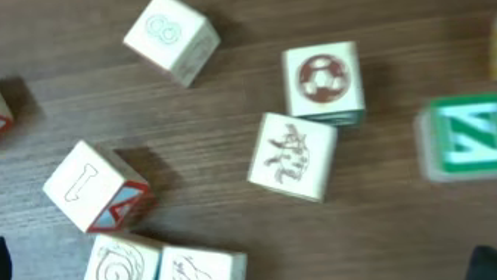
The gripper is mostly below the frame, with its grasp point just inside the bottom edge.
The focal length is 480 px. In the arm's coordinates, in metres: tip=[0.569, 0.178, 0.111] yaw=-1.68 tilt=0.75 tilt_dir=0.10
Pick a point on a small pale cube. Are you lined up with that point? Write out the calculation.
Small pale cube: pixel (295, 145)
Where the gripper would land, going straight down: (290, 253)
Gap right in the picture ≈ 0.006 m
Gap up in the picture ≈ 0.044 m
Picture right, in the arm's axes = (cos(yaw), sin(yaw)) = (cos(-1.68), sin(-1.68)) = (-0.109, -0.994)
Picture up, in the arm's axes = (-sin(yaw), cos(yaw)) = (0.994, -0.109)
Move = gap right × picture right + gap up × picture up = 0.006 × (-0.109, -0.994) + 0.044 × (0.994, -0.109) = (0.043, -0.011) m
New position = tip + move = (0.569, 0.178) + (0.043, -0.011) = (0.612, 0.167) m
Length of the move = √(0.043² + (-0.011)²) = 0.044 m
Lined up (within 0.02 m)? 0.044 ≥ 0.02, so no
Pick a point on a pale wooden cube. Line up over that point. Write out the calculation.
Pale wooden cube: pixel (171, 36)
Where the gripper would land, going straight down: (290, 253)
Gap right in the picture ≈ -0.051 m
Gap up in the picture ≈ 0.098 m
Picture right, in the arm's axes = (cos(yaw), sin(yaw)) = (cos(-1.68), sin(-1.68)) = (-0.109, -0.994)
Picture up, in the arm's axes = (-sin(yaw), cos(yaw)) = (0.994, -0.109)
Move = gap right × picture right + gap up × picture up = -0.051 × (-0.109, -0.994) + 0.098 × (0.994, -0.109) = (0.103, 0.040) m
New position = tip + move = (0.569, 0.178) + (0.103, 0.040) = (0.672, 0.218) m
Length of the move = √(0.103² + 0.040²) = 0.110 m
Already lined up (within 0.02 m)? 0.110 ≥ 0.02, so no
